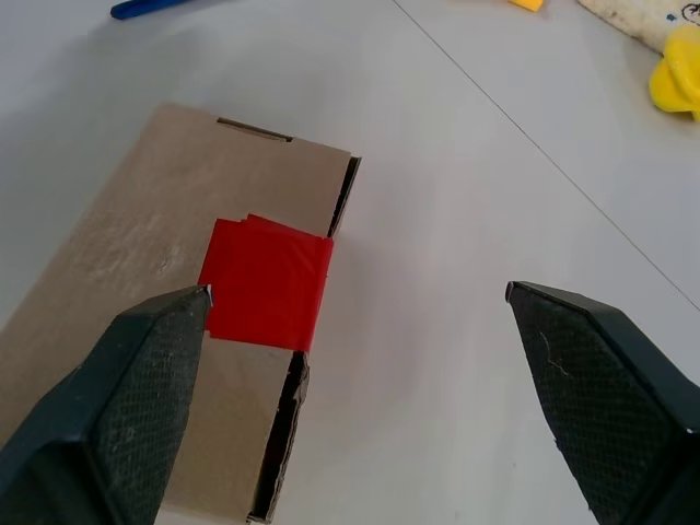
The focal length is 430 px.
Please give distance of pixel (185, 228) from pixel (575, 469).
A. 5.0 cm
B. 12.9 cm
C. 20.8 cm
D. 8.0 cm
B. 12.9 cm
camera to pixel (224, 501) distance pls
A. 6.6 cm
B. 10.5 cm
B. 10.5 cm
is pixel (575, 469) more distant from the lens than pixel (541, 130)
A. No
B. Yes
A. No
